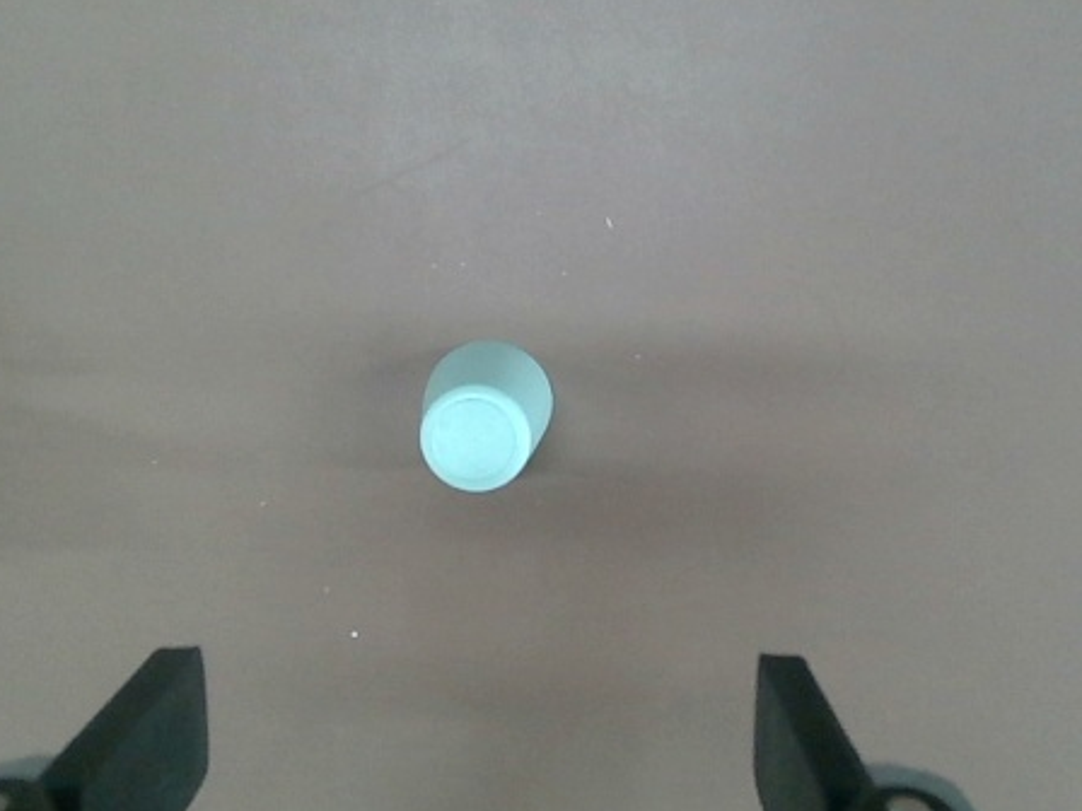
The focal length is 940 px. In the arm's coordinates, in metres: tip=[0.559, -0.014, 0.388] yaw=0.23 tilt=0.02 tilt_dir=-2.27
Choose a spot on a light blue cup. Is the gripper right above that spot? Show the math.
Light blue cup: pixel (489, 392)
Where the gripper would land: (540, 350)
Offset right in the picture: about -0.025 m
Offset up in the picture: about -0.009 m
Picture right, in the arm's axes = (cos(yaw), sin(yaw)) = (cos(0.23), sin(0.23)) = (0.974, 0.228)
Picture up, in the arm's axes = (-sin(yaw), cos(yaw)) = (-0.228, 0.974)
Move = offset right * picture right + offset up * picture up = -0.025 * (0.974, 0.228) + (-0.009) * (-0.228, 0.974) = (-0.022, -0.014) m
Goal = tip + move = (0.559, -0.014) + (-0.022, -0.014) = (0.537, -0.028) m
Length of the move = sqrt((-0.022)^2 + (-0.014)^2) = 0.026 m
Lined up (within 0.02 m)? 0.026 >= 0.02, so no
